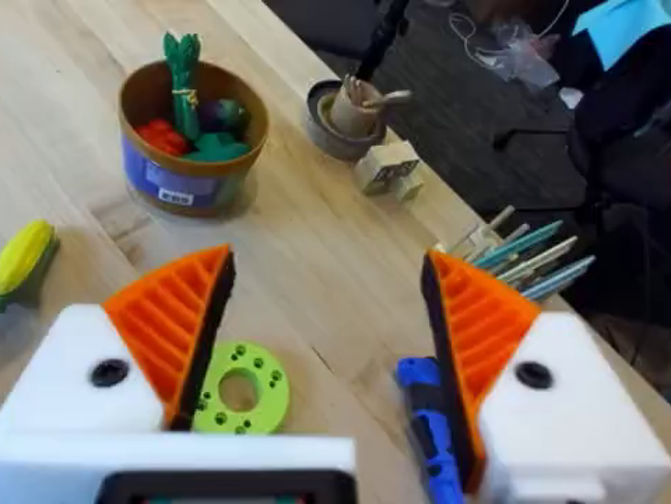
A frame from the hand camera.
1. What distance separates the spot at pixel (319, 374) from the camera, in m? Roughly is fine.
~0.49 metres
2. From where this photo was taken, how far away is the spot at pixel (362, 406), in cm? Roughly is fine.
~49 centimetres
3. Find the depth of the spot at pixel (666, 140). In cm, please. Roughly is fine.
~176 centimetres
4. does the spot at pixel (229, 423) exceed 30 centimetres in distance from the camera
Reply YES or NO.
YES
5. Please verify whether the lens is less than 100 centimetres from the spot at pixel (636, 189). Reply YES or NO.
NO
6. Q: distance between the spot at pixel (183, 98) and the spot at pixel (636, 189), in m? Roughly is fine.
~1.70 metres
